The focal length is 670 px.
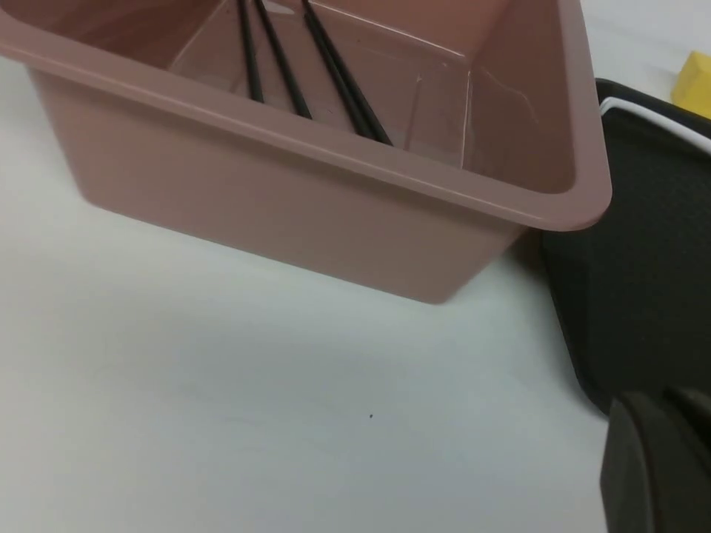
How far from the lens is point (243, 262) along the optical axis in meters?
0.28

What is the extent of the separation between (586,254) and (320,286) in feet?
0.46

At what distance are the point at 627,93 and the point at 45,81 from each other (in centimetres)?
36.5

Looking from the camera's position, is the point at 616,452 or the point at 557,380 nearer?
the point at 616,452

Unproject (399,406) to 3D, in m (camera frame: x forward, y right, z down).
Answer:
(0.254, 0.017, 0.053)

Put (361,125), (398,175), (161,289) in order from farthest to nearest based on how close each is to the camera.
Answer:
(361,125)
(161,289)
(398,175)

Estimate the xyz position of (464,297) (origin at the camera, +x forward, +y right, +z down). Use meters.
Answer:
(0.303, 0.050, 0.014)

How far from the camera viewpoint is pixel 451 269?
26.4cm

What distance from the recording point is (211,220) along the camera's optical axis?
0.889ft

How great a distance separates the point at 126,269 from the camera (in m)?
0.27

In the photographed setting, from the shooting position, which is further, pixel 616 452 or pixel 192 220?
pixel 192 220

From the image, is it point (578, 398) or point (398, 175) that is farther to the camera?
point (578, 398)

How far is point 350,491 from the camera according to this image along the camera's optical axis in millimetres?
226

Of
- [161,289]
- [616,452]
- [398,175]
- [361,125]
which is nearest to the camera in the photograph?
[616,452]

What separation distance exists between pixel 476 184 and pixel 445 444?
0.323ft

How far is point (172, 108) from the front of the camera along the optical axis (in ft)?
0.67

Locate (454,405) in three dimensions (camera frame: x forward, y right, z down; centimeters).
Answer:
(26.0, 3.9, 5.5)

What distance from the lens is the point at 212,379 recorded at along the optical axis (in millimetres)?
243

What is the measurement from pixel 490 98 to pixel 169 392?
0.803 ft

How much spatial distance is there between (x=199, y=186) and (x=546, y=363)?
162mm

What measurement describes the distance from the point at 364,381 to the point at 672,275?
0.625 ft

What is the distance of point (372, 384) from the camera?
258mm

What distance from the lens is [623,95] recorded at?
1.451 feet
